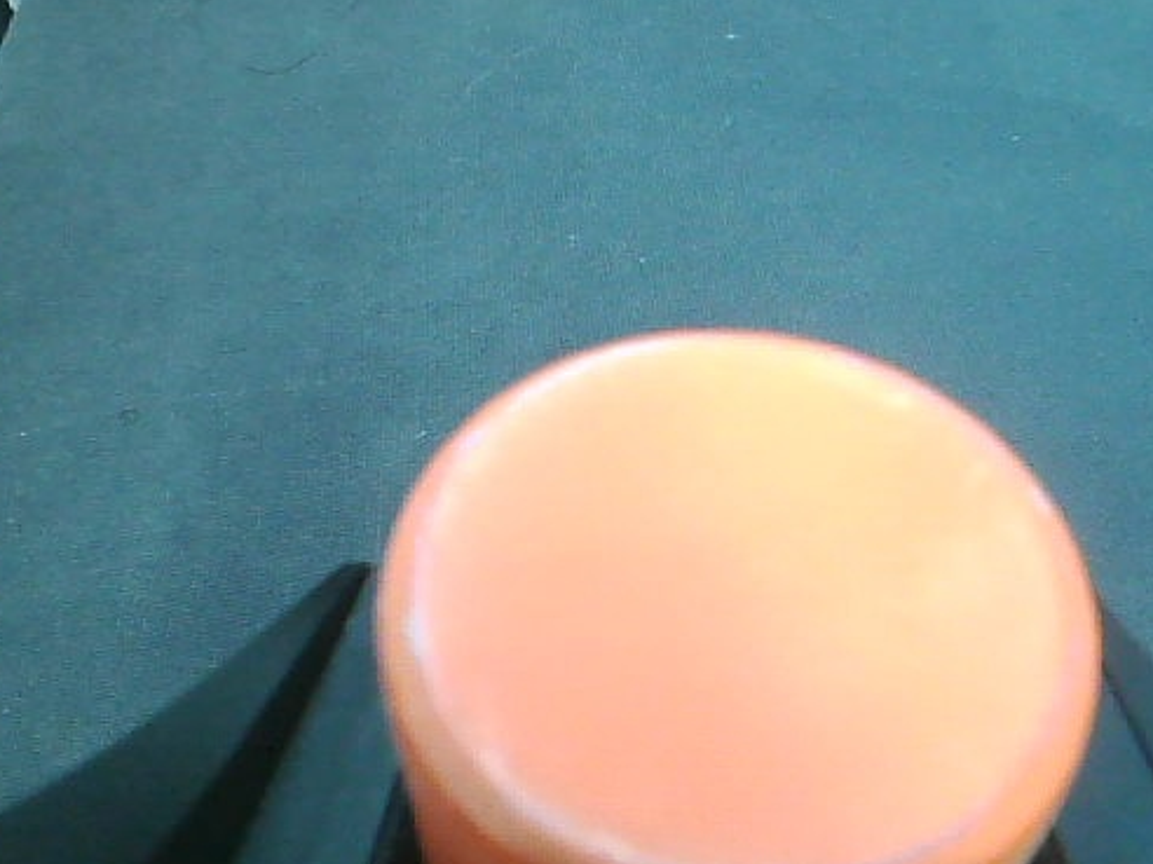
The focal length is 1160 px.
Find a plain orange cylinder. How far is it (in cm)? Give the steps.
Position in the image: (739, 602)
Edge pixels: (376, 624), (1100, 624)
Apparent size = 1100 - 376 = 724 px
Physical size ≈ 4.8 cm
Depth = focal length * physical size / apparent size = 1160 * 4.8 / 724 = 7.7 cm
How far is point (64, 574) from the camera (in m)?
0.479
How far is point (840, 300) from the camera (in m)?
0.552
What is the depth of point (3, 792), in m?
0.420
